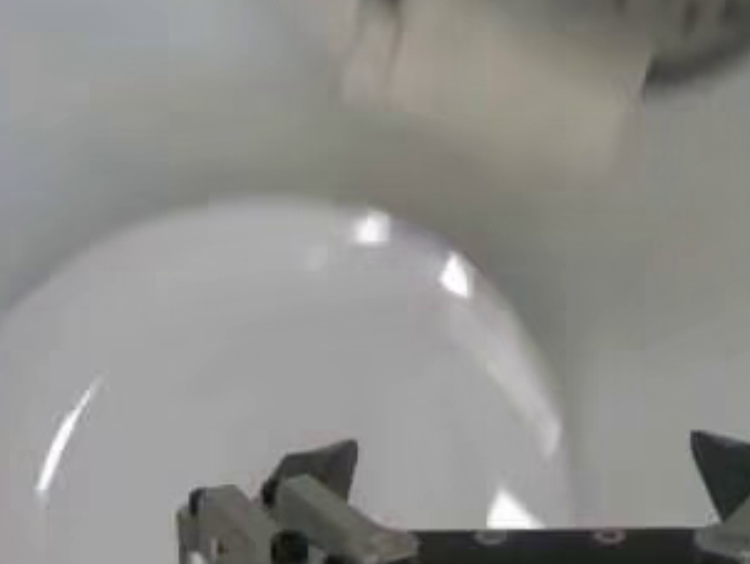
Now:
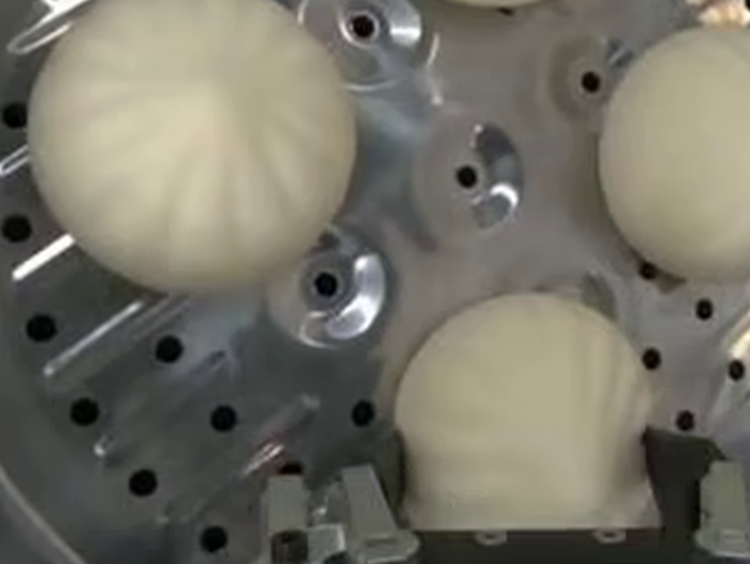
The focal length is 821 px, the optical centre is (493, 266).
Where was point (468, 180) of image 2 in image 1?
out of view
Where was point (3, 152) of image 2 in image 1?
out of view
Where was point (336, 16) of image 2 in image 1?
out of view
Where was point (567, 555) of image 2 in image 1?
on the gripper
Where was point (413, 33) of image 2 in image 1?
out of view
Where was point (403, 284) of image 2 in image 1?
out of view
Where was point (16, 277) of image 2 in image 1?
out of view
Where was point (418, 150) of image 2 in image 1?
out of view
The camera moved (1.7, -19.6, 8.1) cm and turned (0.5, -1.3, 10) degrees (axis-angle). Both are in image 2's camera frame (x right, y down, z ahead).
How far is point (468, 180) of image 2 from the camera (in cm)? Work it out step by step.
In image 1: out of view, so can't triangulate
Estimated depth ≈ 24.3 cm
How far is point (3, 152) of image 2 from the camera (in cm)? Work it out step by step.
In image 1: out of view, so can't triangulate
Estimated depth ≈ 20.2 cm
